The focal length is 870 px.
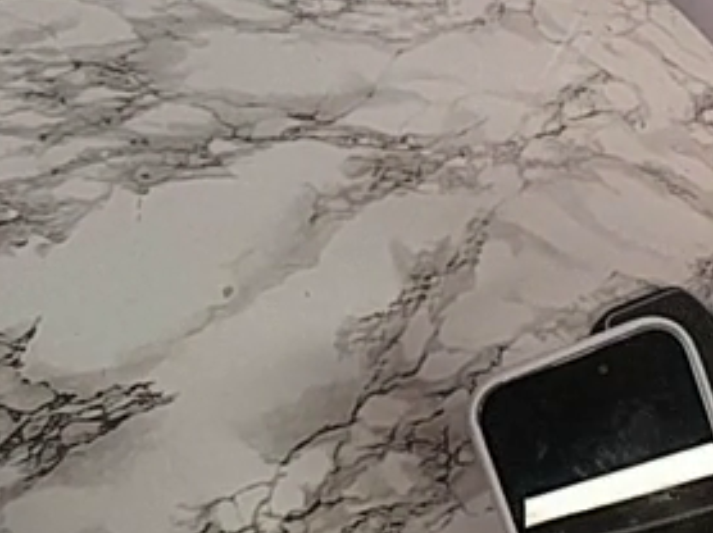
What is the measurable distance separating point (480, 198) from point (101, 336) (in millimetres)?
209

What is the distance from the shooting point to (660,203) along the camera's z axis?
1.610 feet

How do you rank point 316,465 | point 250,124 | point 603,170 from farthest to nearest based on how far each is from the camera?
1. point 603,170
2. point 250,124
3. point 316,465

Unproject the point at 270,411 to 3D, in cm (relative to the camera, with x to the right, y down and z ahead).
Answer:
(-3.2, 5.3, 31.6)

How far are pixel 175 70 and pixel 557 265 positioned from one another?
0.703 ft

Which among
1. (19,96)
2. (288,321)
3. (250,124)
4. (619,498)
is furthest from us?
(250,124)

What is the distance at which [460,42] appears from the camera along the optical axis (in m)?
0.528

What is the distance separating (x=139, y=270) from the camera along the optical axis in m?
0.335

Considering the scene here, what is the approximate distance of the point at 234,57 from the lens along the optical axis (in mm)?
442

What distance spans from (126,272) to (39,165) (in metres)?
0.067

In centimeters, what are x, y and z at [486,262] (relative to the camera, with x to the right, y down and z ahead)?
(6.1, -0.2, 40.7)

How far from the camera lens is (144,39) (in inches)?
16.85

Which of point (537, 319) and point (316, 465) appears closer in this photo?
point (316, 465)

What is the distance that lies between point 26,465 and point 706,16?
0.736 m

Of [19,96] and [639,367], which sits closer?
[639,367]

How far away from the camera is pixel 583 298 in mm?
415

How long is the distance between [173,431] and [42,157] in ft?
0.460

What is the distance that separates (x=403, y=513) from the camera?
1.005ft

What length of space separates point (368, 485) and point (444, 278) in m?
0.116

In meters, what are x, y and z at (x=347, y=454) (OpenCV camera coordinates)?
(-0.003, 0.070, 0.315)

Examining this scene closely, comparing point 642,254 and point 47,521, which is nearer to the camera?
point 47,521

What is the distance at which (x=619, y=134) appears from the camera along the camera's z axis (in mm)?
526

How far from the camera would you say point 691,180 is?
521 millimetres
